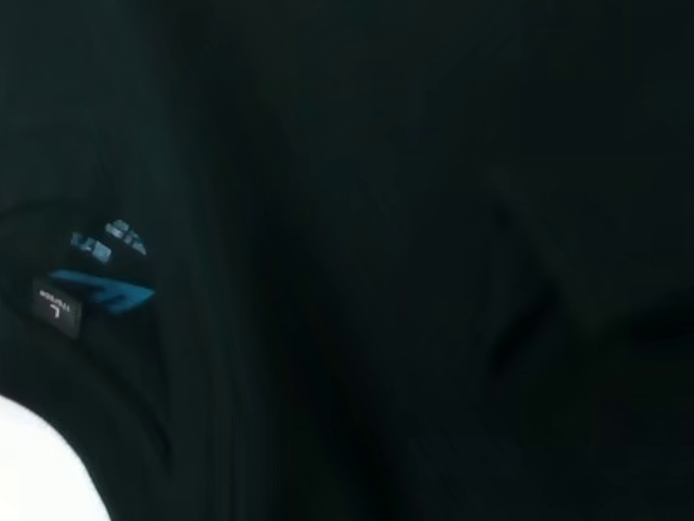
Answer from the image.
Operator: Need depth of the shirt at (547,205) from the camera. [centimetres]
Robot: About 22.4 centimeters
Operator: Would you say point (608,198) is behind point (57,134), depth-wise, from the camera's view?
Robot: No
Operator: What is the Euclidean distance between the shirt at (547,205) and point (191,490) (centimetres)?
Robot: About 10.9 centimeters
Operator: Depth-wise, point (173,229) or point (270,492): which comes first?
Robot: Point (270,492)
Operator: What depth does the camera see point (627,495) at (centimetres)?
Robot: About 20.6 centimeters
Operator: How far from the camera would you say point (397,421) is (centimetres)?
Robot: About 23.8 centimeters
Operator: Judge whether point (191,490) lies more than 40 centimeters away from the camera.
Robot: No
